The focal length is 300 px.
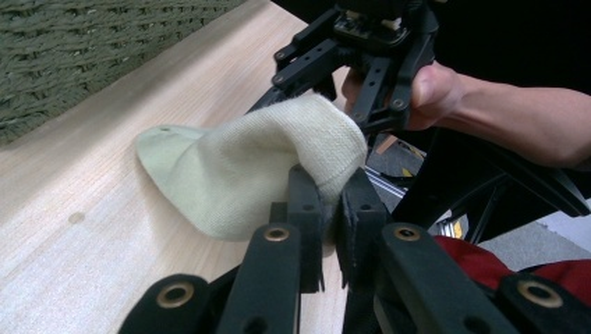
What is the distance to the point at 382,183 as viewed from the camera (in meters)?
1.374

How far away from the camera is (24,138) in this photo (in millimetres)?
156

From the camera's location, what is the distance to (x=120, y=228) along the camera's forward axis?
0.151 m

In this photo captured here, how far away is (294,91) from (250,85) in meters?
0.087

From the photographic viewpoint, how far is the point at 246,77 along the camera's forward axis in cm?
28.2

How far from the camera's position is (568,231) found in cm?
186.3

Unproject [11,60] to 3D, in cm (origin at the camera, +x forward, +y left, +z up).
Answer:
(13.1, 12.4, 4.7)

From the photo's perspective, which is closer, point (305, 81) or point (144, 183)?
point (144, 183)

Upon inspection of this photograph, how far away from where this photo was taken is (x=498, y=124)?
0.285 m

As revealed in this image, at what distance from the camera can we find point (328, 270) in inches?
7.55

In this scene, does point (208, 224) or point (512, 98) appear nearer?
point (208, 224)

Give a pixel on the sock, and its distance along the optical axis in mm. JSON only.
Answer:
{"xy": [266, 167], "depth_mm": 114}

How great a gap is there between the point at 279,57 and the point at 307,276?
6.55 inches

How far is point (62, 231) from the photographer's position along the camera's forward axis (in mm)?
138

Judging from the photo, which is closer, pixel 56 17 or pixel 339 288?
pixel 56 17

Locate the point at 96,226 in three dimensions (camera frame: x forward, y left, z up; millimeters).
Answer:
(146, 97, -29)

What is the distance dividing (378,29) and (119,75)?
0.577ft

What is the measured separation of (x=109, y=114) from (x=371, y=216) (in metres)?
0.183

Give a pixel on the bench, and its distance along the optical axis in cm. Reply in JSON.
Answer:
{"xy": [89, 230], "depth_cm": 14.4}
